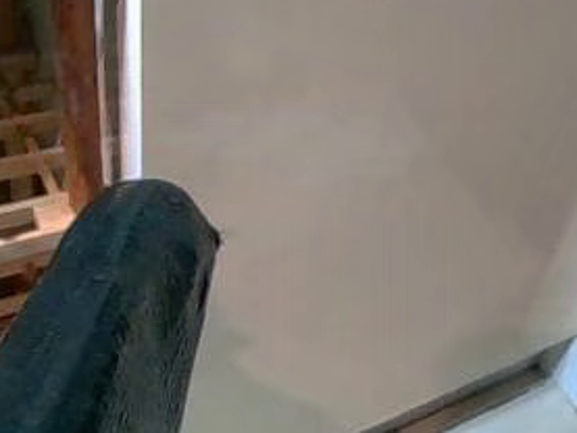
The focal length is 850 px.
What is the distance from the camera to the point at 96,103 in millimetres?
485

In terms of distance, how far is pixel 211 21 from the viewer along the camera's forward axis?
0.447 metres

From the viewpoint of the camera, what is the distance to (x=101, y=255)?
79 mm

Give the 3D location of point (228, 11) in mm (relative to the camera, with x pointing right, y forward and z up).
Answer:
(-32, 448, 110)

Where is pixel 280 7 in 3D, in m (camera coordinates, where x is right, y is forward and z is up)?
(-0.004, 0.460, 0.116)

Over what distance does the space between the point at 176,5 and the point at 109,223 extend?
365 mm

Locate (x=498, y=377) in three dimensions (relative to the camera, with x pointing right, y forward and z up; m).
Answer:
(0.257, 1.014, -0.196)

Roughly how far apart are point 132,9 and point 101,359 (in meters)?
0.386

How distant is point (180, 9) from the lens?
1.425 ft

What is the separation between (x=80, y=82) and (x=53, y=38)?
0.030m

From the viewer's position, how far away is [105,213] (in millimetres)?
88

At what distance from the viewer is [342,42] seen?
0.499 meters

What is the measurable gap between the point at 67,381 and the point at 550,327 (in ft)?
3.000

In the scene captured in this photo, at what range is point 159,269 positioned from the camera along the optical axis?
3.23 inches

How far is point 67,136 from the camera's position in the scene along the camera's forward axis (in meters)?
0.508

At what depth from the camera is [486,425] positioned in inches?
38.87

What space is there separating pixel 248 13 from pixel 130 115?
0.088 metres
